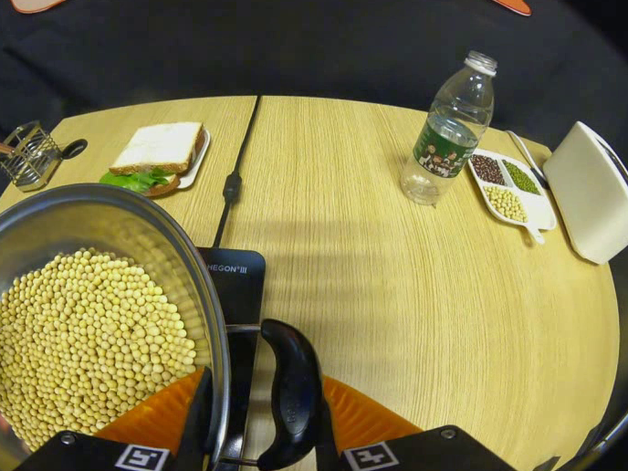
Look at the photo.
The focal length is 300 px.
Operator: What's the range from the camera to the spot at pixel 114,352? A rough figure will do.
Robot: I'd say 0.15 m.
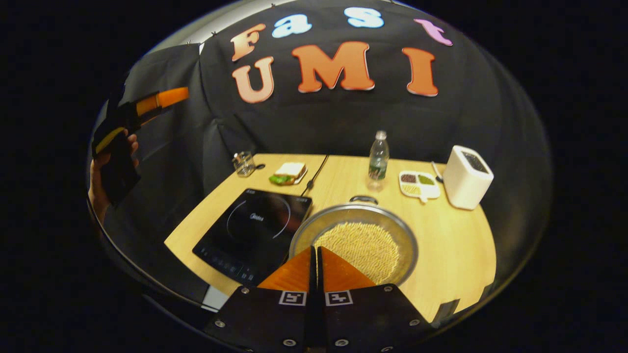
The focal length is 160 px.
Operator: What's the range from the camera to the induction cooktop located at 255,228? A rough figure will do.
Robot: I'd say 0.35 m.
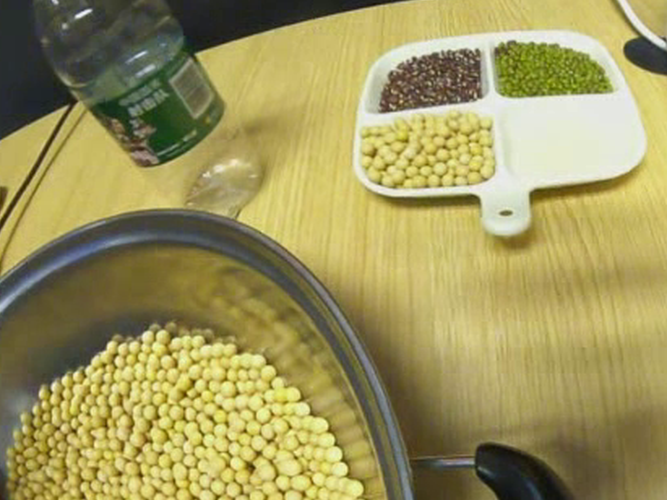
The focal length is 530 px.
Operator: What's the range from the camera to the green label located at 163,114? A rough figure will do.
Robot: I'd say 0.23 m.
